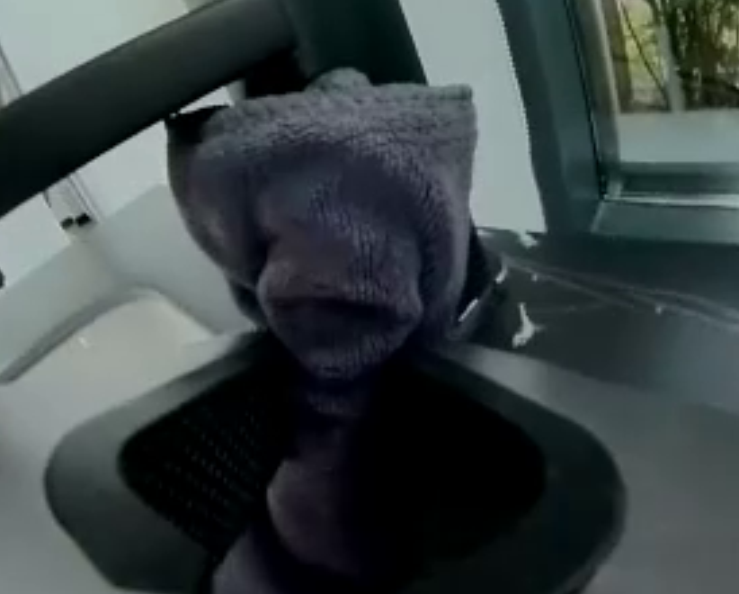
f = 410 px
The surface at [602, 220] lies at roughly 50.6 cm from the camera.
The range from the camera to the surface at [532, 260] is 14.6 cm.
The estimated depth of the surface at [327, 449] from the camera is 11.1 cm.
